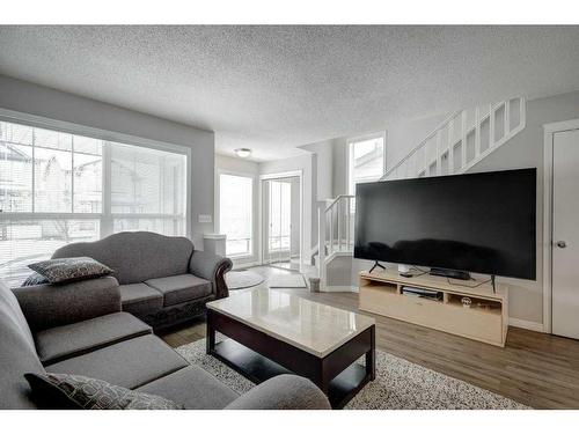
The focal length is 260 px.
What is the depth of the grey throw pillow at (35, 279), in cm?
195.0
